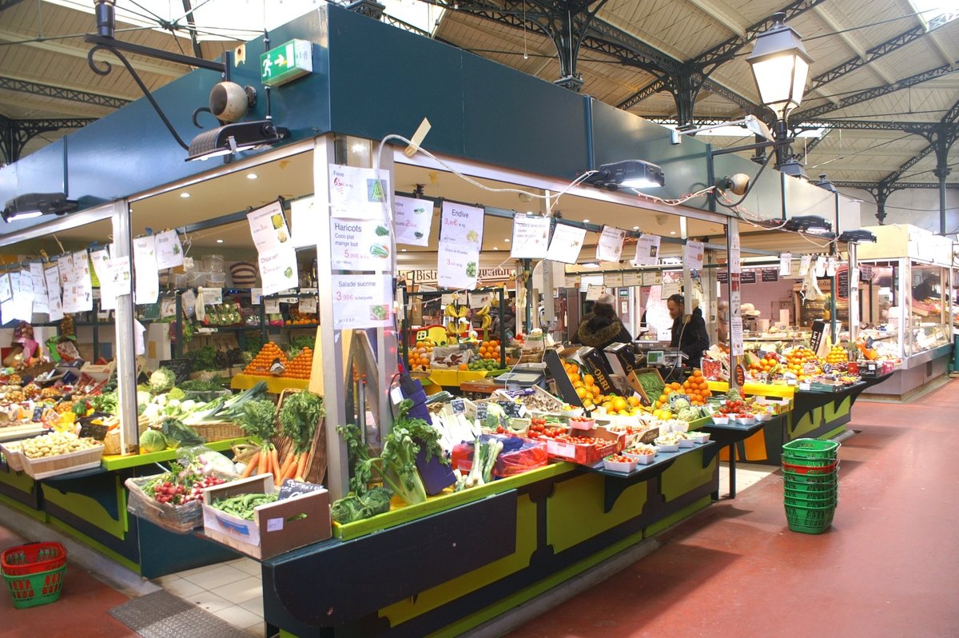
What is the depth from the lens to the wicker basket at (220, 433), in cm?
486.7
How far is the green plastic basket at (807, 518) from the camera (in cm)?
528.1
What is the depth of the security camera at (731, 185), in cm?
664.1
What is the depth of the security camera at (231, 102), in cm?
334.2
